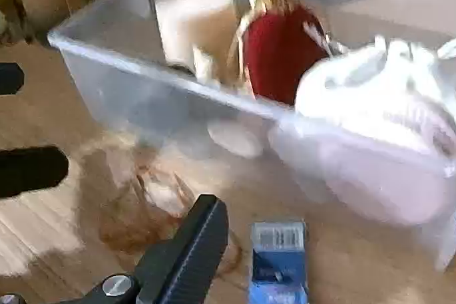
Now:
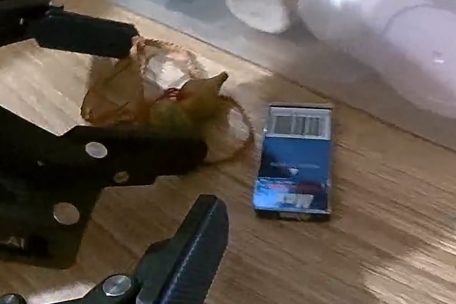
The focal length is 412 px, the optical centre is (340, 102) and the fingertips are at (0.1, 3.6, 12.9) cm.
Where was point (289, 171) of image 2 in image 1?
[275, 275]
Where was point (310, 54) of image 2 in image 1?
[281, 177]
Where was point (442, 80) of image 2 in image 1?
[385, 200]
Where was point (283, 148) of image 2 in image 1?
[269, 256]
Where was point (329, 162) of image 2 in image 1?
[306, 266]
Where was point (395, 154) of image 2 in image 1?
[358, 254]
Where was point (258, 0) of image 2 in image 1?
[234, 132]
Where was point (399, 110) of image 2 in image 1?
[356, 221]
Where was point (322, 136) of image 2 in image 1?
[298, 245]
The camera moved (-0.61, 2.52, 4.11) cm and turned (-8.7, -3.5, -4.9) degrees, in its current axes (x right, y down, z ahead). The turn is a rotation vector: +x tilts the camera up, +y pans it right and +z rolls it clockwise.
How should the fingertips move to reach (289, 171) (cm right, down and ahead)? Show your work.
Match in image 1: (275, 275)
Lens distortion: too large to triangulate
Estimated depth ≈ 14.6 cm
Right of the camera = (x − centre x) × depth ÷ focal length = (289 − 340) × 14.6 ÷ 412 = -1.8 cm
Down from the camera = (y − centre y) × depth ÷ focal length = (171 − 102) × 14.6 ÷ 412 = 2.4 cm
From the fingertips = (right, down, depth) − fingertips = (-1.8, 2.4, 14.6) − (0.1, 3.6, 12.9) = (-1.9, -1.2, 1.7) cm
Between the fingers? no
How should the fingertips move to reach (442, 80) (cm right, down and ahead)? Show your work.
Match in image 1: (385, 200)
Lens distortion: small
Corrected for the turn = (385, 200) rotated by (8.7, 3.5, 4.9) degrees = (403, 141)
Parallax in y = 141 − 80 = 61 px
Pixels from centre = 141 − 102 = 39 px
Depth = (focal length × move down − pixels from centre × move ahead) ÷ parallax = (412 × 2.52 − 39 × 4.11) ÷ 61 = (1038.24 − 160.29) ÷ 61 = 877.95 ÷ 61 = 14.4 cm
Right of the camera = (x − centre x) × depth ÷ focal length = (442 − 340) × 14.4 ÷ 412 = 3.6 cm
Down from the camera = (y − centre y) × depth ÷ focal length = (80 − 102) × 14.4 ÷ 412 = -0.8 cm
From the fingertips = (right, down, depth) − fingertips = (3.6, -0.8, 14.4) − (0.1, 3.6, 12.9) = (3.5, -4.4, 1.5) cm
Between the fingers? no
